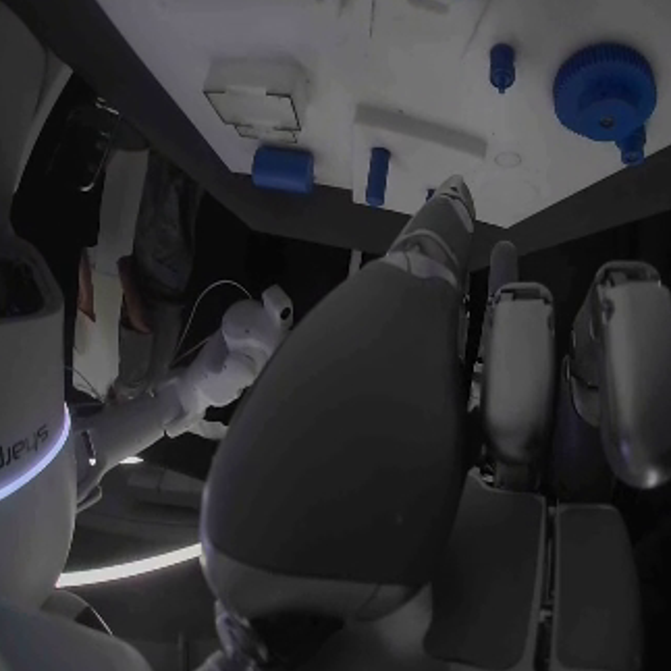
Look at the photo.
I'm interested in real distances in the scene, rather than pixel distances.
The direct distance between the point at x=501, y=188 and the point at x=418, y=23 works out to 197 mm.
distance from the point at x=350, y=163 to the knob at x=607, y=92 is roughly 241 mm
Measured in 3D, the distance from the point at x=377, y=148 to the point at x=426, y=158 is 43 mm.
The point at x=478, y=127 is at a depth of 167 mm.
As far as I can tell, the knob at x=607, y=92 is 73 mm from the camera.
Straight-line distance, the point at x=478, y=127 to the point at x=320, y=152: 159 mm.
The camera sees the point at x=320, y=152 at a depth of 266 mm.
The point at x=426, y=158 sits 208 mm from the camera.
